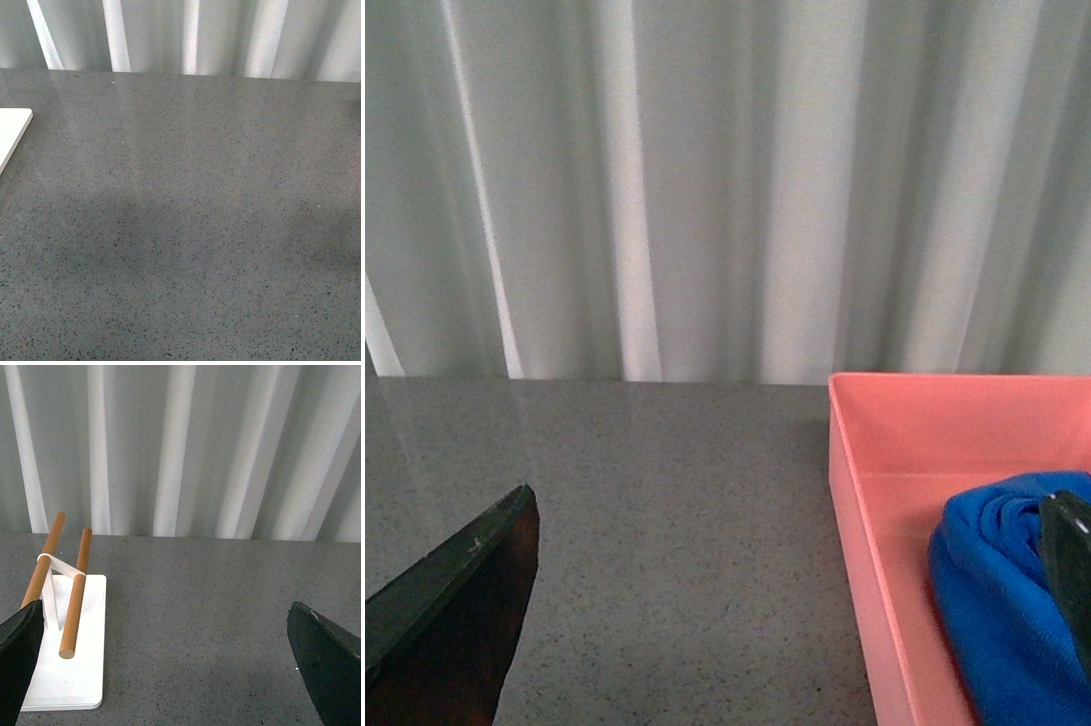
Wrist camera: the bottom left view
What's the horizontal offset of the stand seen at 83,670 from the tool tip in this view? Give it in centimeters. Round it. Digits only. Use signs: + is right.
-8
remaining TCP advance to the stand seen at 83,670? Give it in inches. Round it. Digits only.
7
